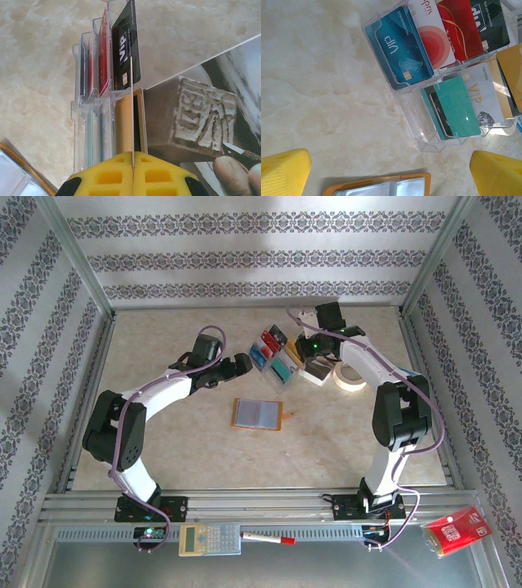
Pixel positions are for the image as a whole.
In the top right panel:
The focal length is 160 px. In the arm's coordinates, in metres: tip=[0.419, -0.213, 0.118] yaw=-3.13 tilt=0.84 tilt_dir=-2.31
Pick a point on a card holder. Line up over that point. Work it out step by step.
Card holder: pixel (379, 182)
Where the gripper would land: (333, 139)
Offset right in the picture ≈ 0.056 m
Offset up in the picture ≈ -0.056 m
Picture right, in the arm's axes = (cos(yaw), sin(yaw)) = (cos(-3.13), sin(-3.13)) = (-1.000, -0.012)
Picture up, in the arm's axes = (-sin(yaw), cos(yaw)) = (0.012, -1.000)
Move = offset right · picture right + offset up · picture up = 0.056 · (-1.000, -0.012) + (-0.056) · (0.012, -1.000) = (-0.057, 0.055) m
Target = tip + move = (0.419, -0.213) + (-0.057, 0.055) = (0.362, -0.158) m
Length of the move = √((-0.057)² + 0.055²) = 0.079 m
Lined up before moving (within 0.02 m)? 0.079 ≥ 0.02, so no
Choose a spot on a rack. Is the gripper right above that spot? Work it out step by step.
Rack: pixel (424, 143)
Where the gripper would land: (333, 139)
Offset right in the picture ≈ 0.141 m
Offset up in the picture ≈ -0.015 m
Picture right, in the arm's axes = (cos(yaw), sin(yaw)) = (cos(-3.13), sin(-3.13)) = (-1.000, -0.012)
Picture up, in the arm's axes = (-sin(yaw), cos(yaw)) = (0.012, -1.000)
Move = offset right · picture right + offset up · picture up = 0.141 · (-1.000, -0.012) + (-0.015) · (0.012, -1.000) = (-0.141, 0.013) m
Target = tip + move = (0.419, -0.213) + (-0.141, 0.013) = (0.278, -0.200) m
Length of the move = √((-0.141)² + 0.013²) = 0.142 m
Lined up (within 0.02 m)? 0.142 ≥ 0.02, so no
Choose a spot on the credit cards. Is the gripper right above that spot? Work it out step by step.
Credit cards: pixel (401, 51)
Where the gripper would land: (333, 139)
Offset right in the picture ≈ 0.064 m
Offset up in the picture ≈ 0.103 m
Picture right, in the arm's axes = (cos(yaw), sin(yaw)) = (cos(-3.13), sin(-3.13)) = (-1.000, -0.012)
Picture up, in the arm's axes = (-sin(yaw), cos(yaw)) = (0.012, -1.000)
Move = offset right · picture right + offset up · picture up = 0.064 · (-1.000, -0.012) + 0.103 · (0.012, -1.000) = (-0.063, -0.104) m
Target = tip + move = (0.419, -0.213) + (-0.063, -0.104) = (0.356, -0.317) m
Length of the move = √((-0.063)² + (-0.104)²) = 0.122 m
Lined up (within 0.02 m)? 0.122 ≥ 0.02, so no
